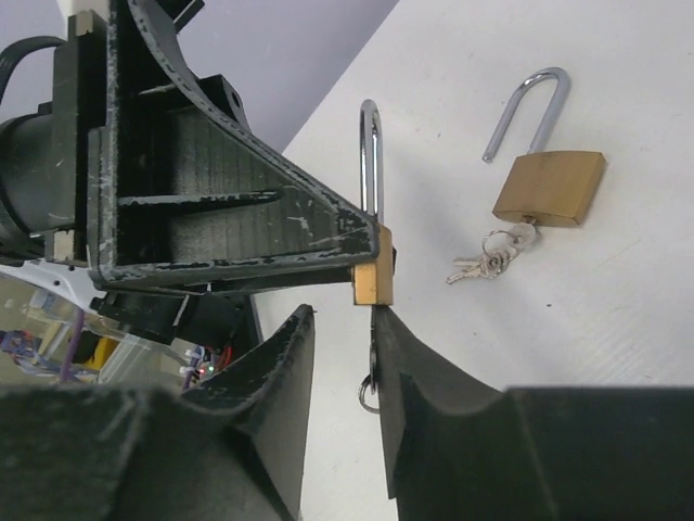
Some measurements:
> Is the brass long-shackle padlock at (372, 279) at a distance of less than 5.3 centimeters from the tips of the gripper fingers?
Yep.
